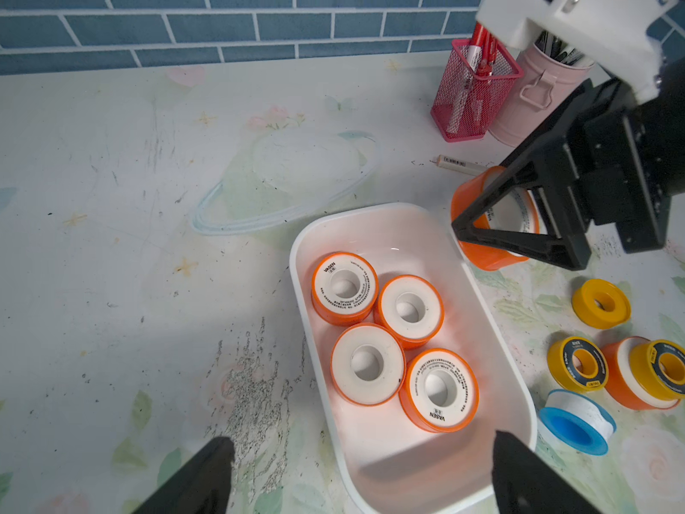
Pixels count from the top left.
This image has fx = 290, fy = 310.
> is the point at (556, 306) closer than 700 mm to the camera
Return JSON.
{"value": true}
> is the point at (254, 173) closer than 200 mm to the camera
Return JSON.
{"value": false}
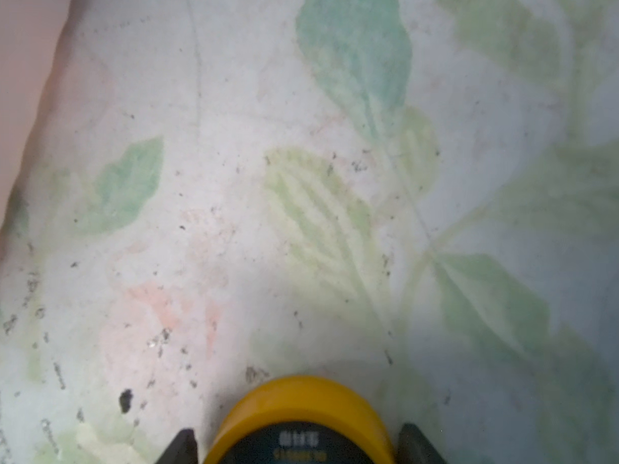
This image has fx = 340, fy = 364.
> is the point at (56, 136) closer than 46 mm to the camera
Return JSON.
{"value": false}
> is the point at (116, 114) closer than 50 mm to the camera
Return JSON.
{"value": false}
